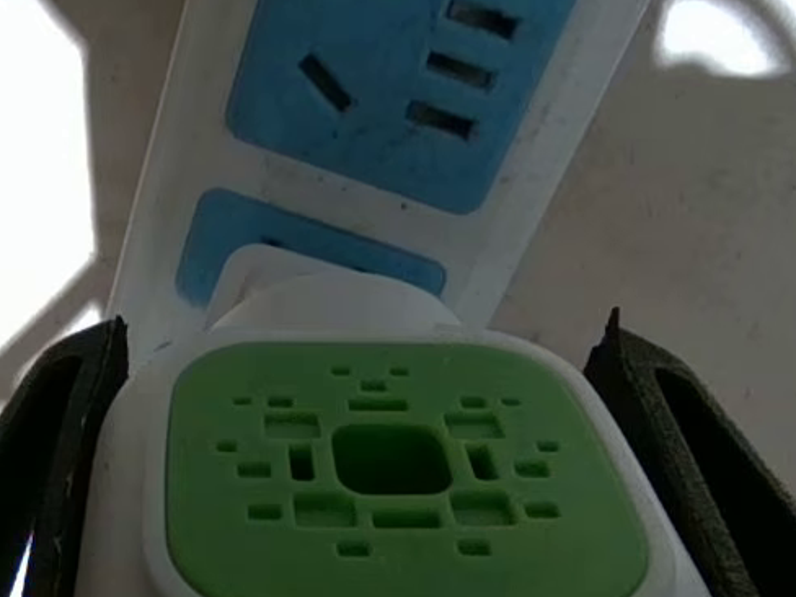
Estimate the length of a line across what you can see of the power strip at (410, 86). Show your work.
Physical size ≈ 5.4 cm
Edge pixels: (182, 28), (585, 131)
Apparent size = √((585 − 182)² + (131 − 28)²) = 416 px
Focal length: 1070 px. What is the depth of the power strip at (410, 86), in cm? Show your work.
Depth = focal length × physical size ÷ apparent size = 1070 × 5.4 ÷ 416 = 13.9 cm
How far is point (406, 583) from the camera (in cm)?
7.4
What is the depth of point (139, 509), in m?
0.081
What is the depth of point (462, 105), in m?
0.135
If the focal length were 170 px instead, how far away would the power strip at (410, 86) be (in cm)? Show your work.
Depth = focal length × physical size ÷ apparent size = 170 × 5.4 ÷ 416 = 2.2 cm
